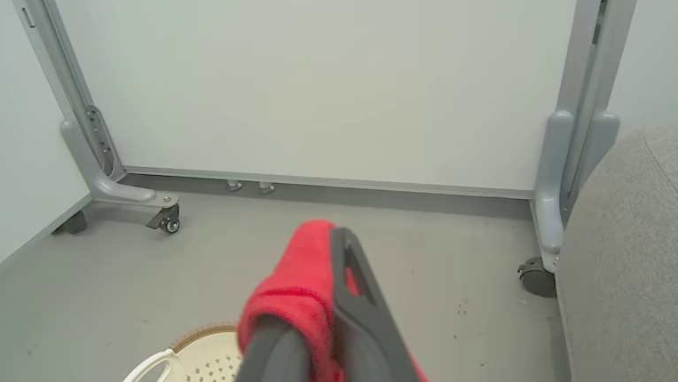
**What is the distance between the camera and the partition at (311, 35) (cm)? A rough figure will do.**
Around 77cm.

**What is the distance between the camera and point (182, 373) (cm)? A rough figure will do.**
Around 50cm.

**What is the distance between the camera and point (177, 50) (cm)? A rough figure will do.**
Around 85cm.

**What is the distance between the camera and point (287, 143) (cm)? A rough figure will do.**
Around 91cm.

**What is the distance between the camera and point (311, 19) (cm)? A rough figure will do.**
Around 76cm.

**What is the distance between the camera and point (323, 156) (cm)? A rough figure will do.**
Around 90cm.

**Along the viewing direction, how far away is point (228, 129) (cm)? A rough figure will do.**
Around 92cm.

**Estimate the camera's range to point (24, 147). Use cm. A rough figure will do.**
Around 78cm.

